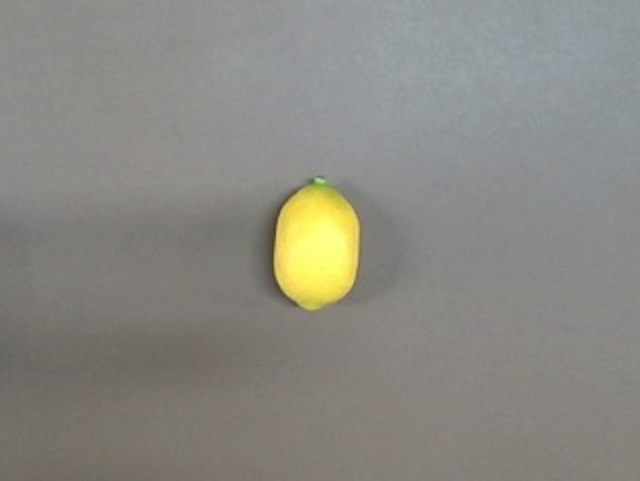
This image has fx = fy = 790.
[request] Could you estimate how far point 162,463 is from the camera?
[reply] Close to 62.0 centimetres.
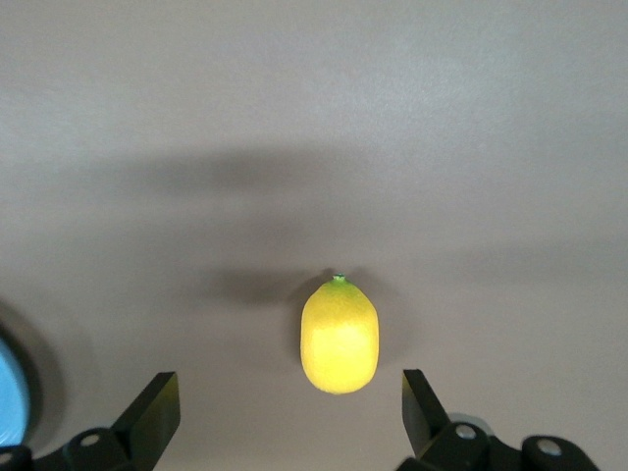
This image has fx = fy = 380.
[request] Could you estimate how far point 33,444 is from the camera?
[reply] Close to 36.7 centimetres.
